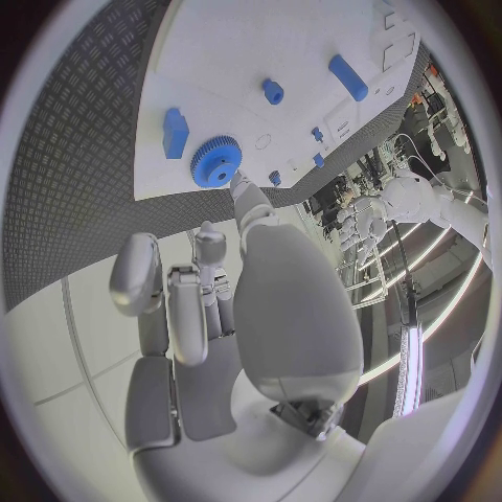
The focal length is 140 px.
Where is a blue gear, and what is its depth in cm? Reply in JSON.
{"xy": [219, 159], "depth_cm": 13.2}
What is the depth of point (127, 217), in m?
0.146
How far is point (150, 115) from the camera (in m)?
0.070
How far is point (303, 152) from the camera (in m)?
0.241
